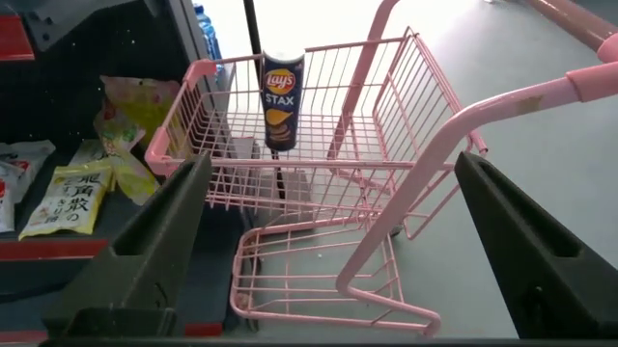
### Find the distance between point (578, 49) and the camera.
209.4 cm.

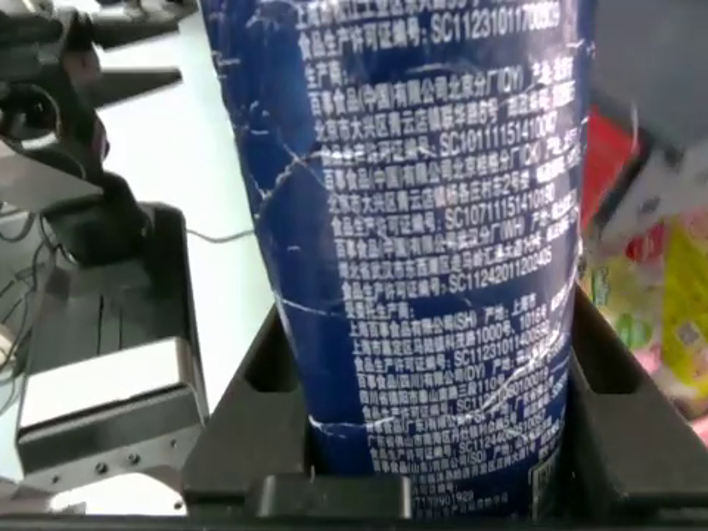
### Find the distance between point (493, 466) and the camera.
7.1 cm.

